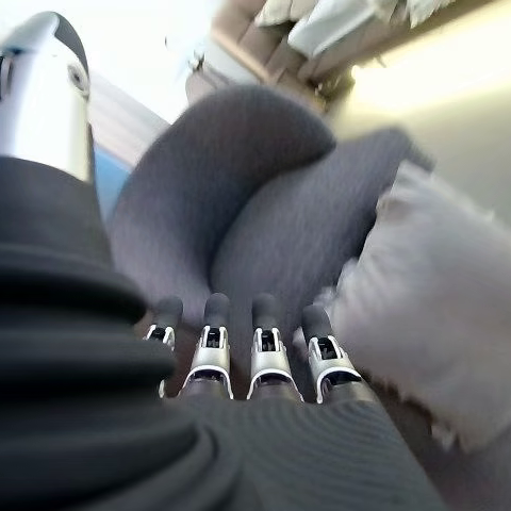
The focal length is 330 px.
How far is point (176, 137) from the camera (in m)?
1.16
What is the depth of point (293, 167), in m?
1.00
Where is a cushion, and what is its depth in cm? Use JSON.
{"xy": [450, 308], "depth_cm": 55.1}
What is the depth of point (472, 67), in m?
1.22
